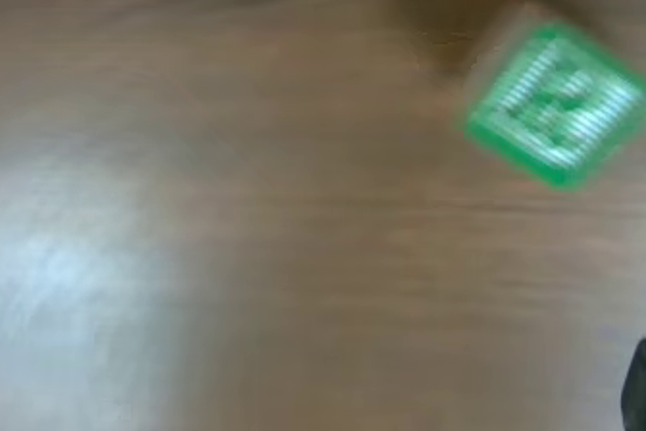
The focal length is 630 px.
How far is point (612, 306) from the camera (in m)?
0.187
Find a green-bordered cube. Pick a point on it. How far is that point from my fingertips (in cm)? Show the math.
Where the fingertips would meet: at (274, 391), depth ≈ 9.5 cm
Green-bordered cube: at (562, 104), depth ≈ 13.6 cm
Ahead = object depth - fingertip depth = 13.6 - 9.5 = 4.1 cm
Right of the fingertips ≈ 6.3 cm
Down from the fingertips ≈ -4.8 cm
Straight-line distance = √(ahead² + right² + down²) = √(4.1² + 6.3² + (-4.8)²) = 8.9 cm
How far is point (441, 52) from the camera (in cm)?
16.9
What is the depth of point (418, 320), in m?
0.207
